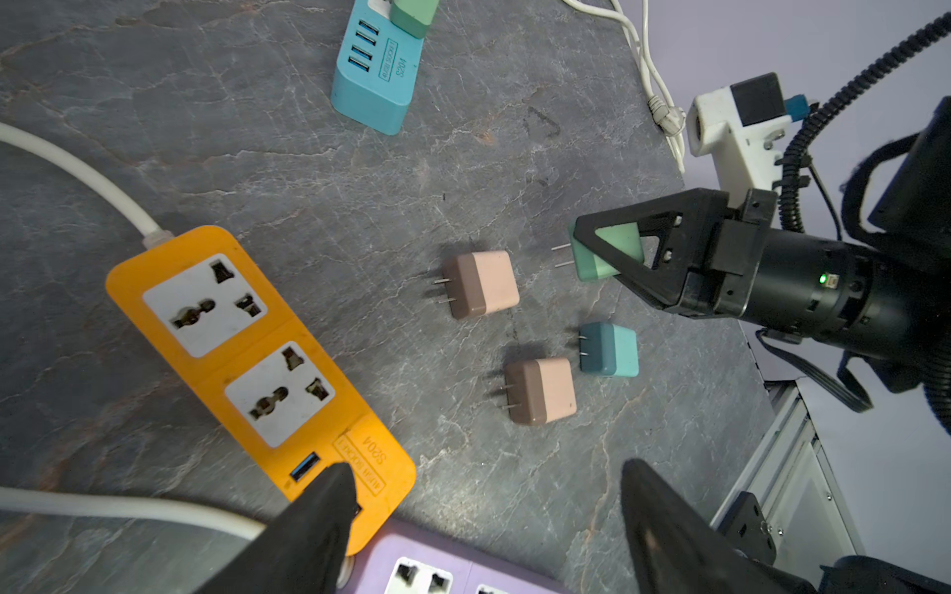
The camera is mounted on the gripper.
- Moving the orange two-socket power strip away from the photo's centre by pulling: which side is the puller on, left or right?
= left
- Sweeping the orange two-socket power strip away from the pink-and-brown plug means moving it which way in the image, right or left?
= left
